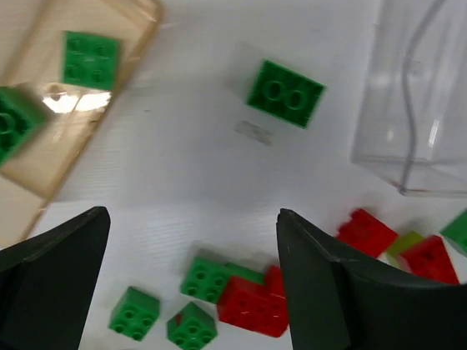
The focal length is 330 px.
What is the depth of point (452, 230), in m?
0.286
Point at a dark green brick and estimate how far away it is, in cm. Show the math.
Location: (136, 312)
Opposite edges: (125, 335), (145, 294)
Size in the image = sqrt((145 - 125)**2 + (335 - 294)**2) = 46 px
True size ~ 3.6 cm
Distance from the camera = focal length * true size / size in the image = 330 * 3.6 / 46 = 25.8 cm
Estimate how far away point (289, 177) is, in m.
0.262
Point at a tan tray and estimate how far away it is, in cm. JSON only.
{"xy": [25, 13], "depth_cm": 20.9}
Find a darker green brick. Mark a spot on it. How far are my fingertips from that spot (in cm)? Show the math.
Where the fingertips would meet: pixel (186, 216), depth ~ 14.9 cm
Darker green brick: pixel (92, 60), depth ~ 20.1 cm
Forward = object depth - fingertip depth = 20.1 - 14.9 = 5.2 cm
Right of the fingertips ~ -6.1 cm
Down from the fingertips ~ -9.0 cm
Straight-line distance = sqrt(forward**2 + right**2 + down**2) = sqrt(5.2**2 + (-6.1)**2 + (-9.0)**2) = 12.1 cm
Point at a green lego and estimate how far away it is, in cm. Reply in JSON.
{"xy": [8, 116], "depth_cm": 19.4}
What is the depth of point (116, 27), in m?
0.217
